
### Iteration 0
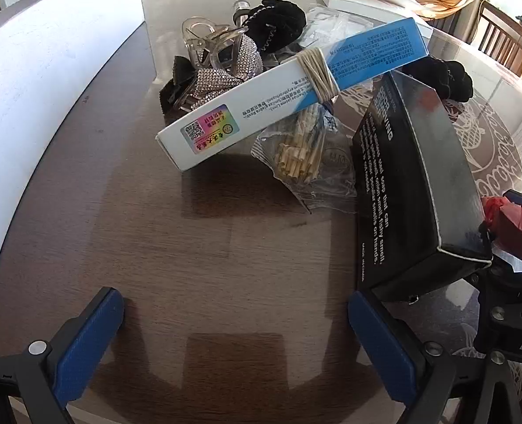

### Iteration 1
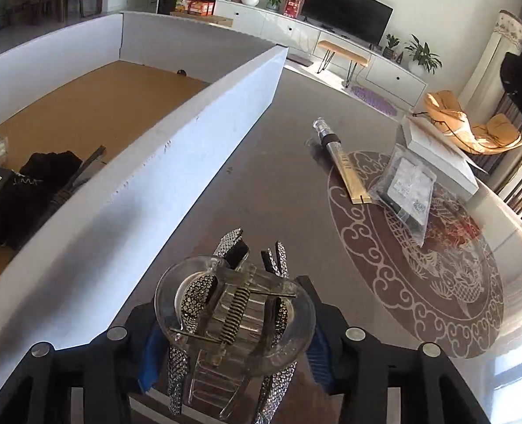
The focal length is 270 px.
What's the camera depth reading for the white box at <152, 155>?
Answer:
4.8 inches
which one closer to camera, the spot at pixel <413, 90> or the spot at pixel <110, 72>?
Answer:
The spot at pixel <110, 72>
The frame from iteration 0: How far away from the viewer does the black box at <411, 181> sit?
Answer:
3.5 inches
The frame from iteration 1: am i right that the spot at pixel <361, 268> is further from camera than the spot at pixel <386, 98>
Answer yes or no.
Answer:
No
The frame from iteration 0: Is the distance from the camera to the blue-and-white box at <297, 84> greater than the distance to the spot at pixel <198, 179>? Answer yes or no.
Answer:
No
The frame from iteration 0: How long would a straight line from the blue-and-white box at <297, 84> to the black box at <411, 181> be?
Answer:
2.4 inches
